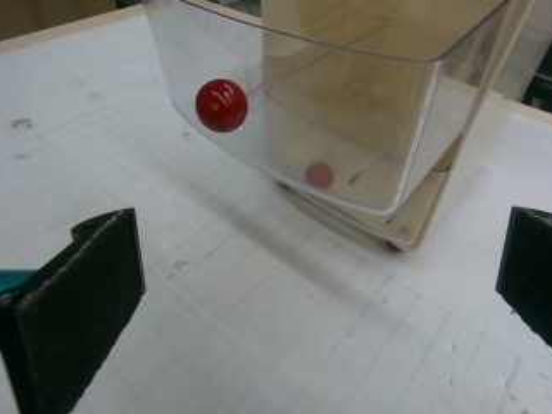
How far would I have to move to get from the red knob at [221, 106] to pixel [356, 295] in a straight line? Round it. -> approx. 15 cm
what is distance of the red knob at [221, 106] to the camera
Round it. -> approx. 12 cm
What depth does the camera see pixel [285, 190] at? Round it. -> approx. 29 cm
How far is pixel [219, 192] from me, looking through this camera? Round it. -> approx. 28 cm
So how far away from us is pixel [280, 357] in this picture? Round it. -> approx. 19 cm
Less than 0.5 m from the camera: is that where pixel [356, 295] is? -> yep
